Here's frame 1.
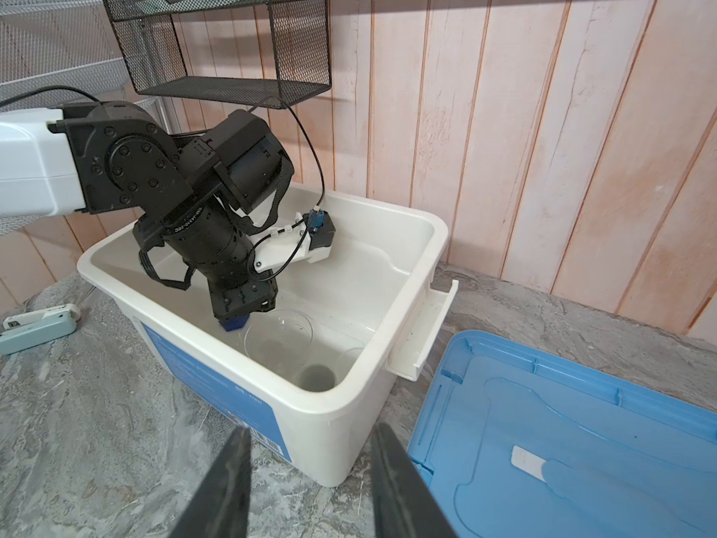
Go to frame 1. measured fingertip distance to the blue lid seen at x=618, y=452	39.1 centimeters
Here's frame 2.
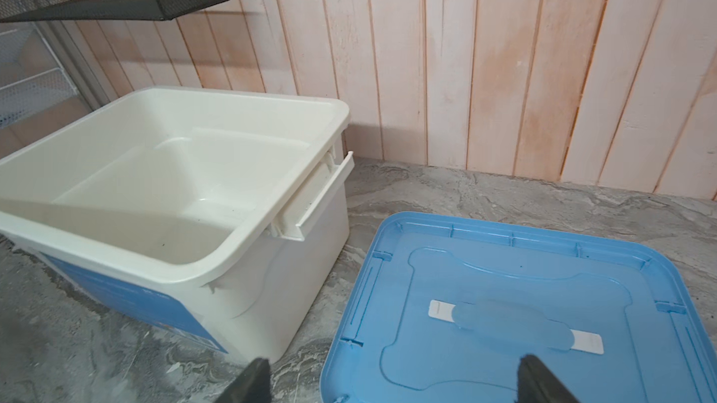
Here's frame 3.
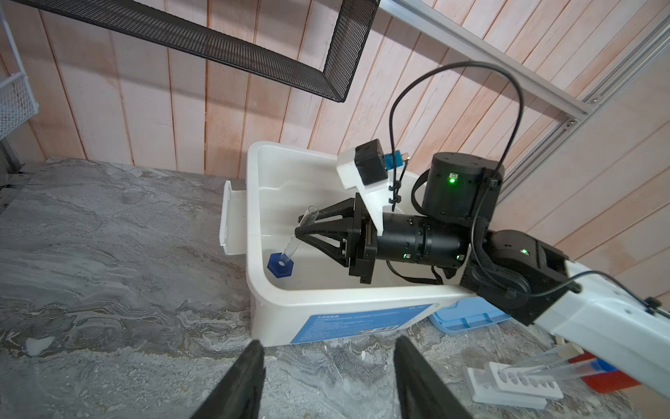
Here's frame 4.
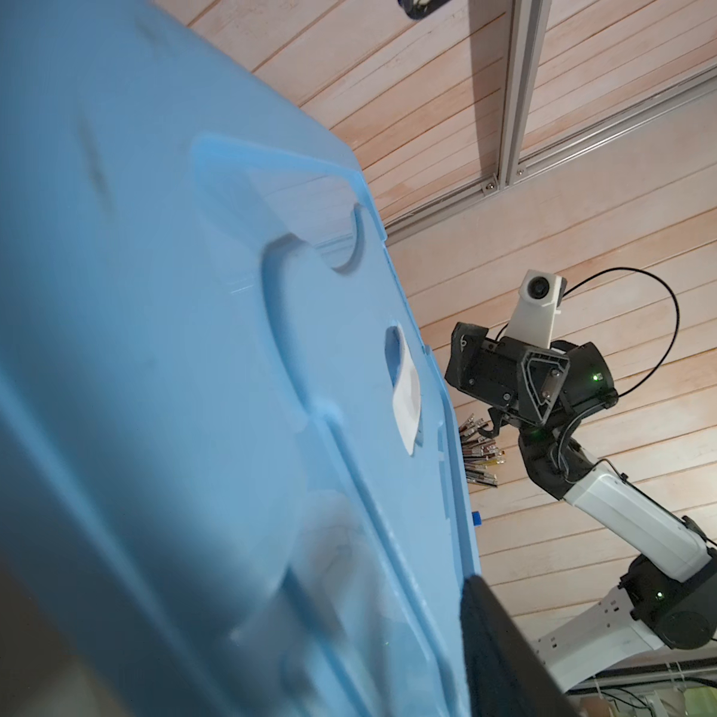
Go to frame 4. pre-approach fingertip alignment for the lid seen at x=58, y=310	3.4 centimeters to the left and 7.3 centimeters up
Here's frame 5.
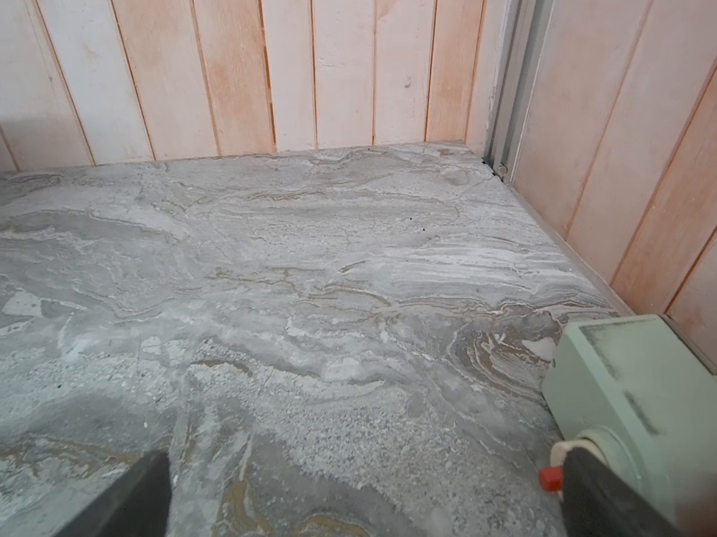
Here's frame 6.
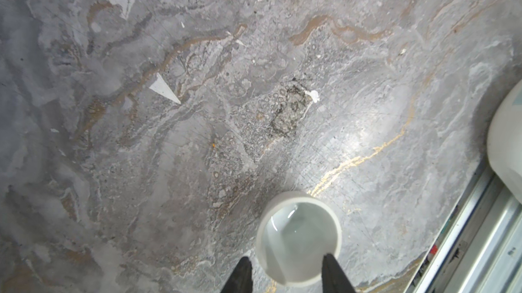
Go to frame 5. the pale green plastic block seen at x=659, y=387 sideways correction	13.0 centimeters to the right
